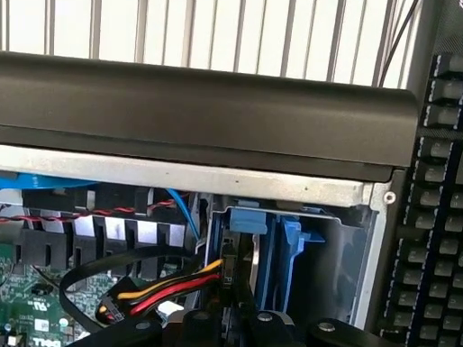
how wide would u say the blue rail is I'd estimate 0.010 meters.
What would the blue rail measure tip to tip? Somewhere around 0.017 meters.
i need the depth for the blue rail 0.160 meters, roughly.
What distance separates the disk from the camera? Around 0.170 meters.
What is the true 3D distance from the keyboard located at (x=450, y=205) to the blue rail located at (x=245, y=220)? Close to 0.214 meters.
